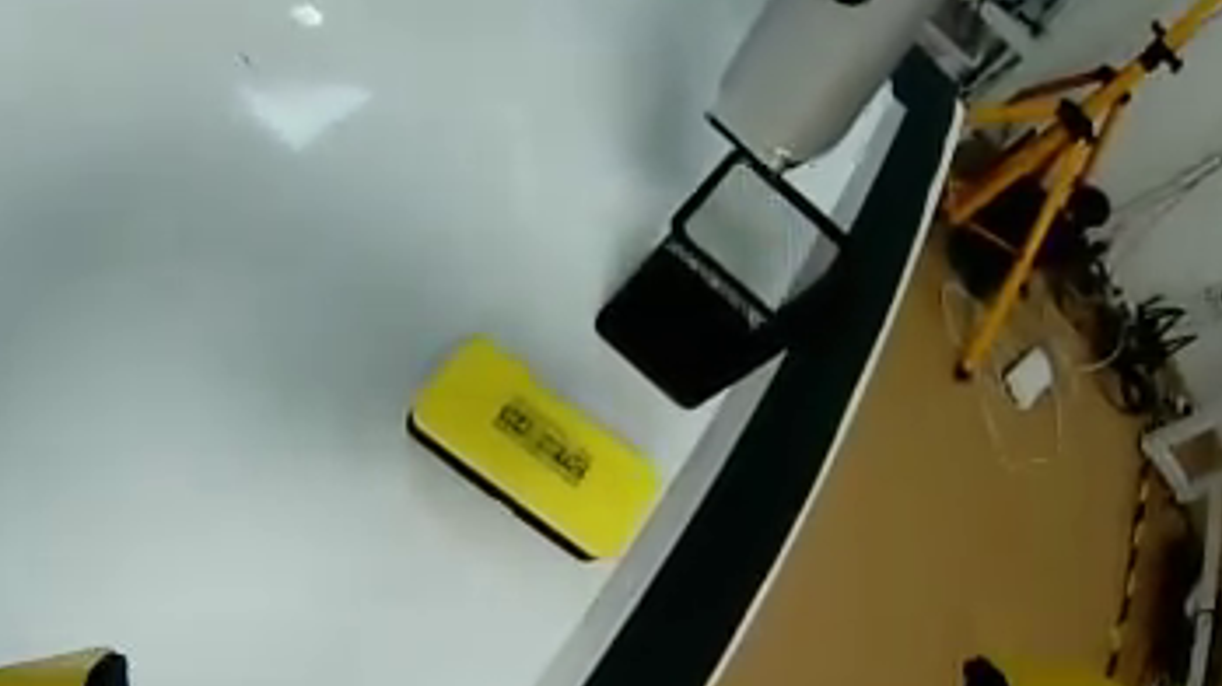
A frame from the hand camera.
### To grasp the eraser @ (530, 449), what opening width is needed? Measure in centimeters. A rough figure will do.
~5 centimeters.

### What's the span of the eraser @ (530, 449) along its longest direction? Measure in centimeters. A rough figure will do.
~11 centimeters.

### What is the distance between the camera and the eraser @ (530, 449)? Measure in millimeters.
~317 millimeters.

